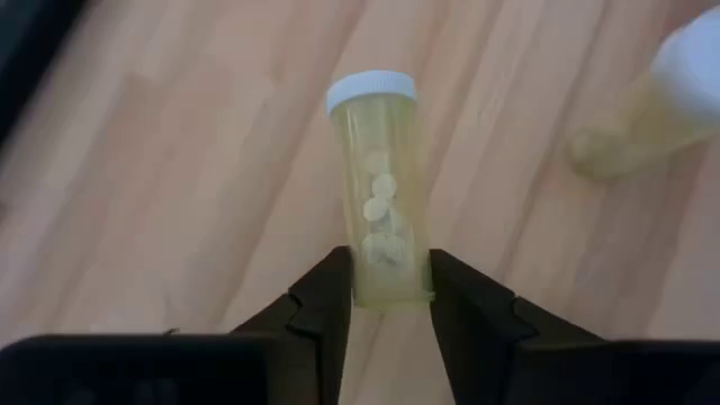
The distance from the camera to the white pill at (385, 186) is 3.6 in.
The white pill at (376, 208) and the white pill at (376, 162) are 0.5 in apart.
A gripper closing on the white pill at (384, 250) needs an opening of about 0.4 in.
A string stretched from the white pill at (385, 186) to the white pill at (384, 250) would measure 0.6 in.
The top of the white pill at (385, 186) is 1.8 in above the table.
